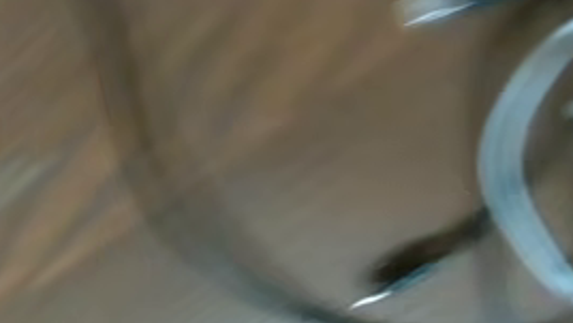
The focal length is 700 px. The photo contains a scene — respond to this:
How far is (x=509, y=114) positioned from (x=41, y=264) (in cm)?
20.2

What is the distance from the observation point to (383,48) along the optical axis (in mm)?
272

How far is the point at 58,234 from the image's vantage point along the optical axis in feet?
0.97

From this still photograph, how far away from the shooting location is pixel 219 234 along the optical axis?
11.21 inches

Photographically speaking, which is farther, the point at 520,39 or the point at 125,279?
the point at 125,279

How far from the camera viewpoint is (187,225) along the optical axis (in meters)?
0.29

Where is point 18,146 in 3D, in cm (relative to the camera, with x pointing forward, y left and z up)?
(29.6, 11.7, 0.7)

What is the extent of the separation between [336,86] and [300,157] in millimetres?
31

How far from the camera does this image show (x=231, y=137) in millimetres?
282

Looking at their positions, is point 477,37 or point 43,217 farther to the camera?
point 43,217

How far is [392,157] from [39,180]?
0.491 ft

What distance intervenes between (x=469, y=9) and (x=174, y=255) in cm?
14.9

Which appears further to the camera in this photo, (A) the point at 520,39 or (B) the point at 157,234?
(B) the point at 157,234

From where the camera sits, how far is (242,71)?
28.0 centimetres

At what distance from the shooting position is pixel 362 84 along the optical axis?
27.4cm

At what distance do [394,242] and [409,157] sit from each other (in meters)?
0.03

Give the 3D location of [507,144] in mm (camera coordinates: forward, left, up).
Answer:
(267, -81, 6)

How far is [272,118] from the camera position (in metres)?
0.28

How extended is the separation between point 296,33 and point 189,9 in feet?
0.14

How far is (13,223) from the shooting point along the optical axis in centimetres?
29.8

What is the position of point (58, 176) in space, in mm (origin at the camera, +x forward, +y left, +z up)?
(294, 99, -6)
